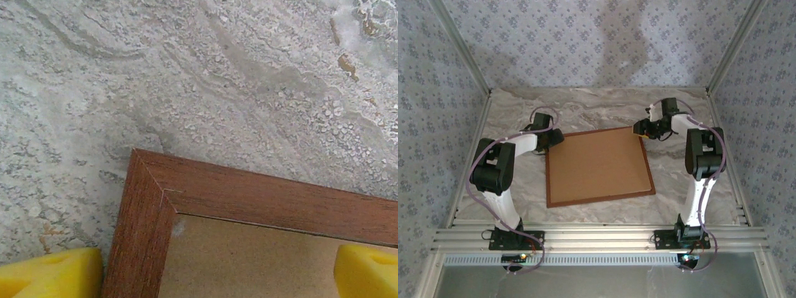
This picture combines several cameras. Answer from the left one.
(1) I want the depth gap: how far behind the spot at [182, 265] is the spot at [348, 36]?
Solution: 26 mm
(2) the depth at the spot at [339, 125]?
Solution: 114 mm
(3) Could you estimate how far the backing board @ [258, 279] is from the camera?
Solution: 96 mm
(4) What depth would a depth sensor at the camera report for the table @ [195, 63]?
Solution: 102 mm
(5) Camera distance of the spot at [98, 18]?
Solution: 95 mm
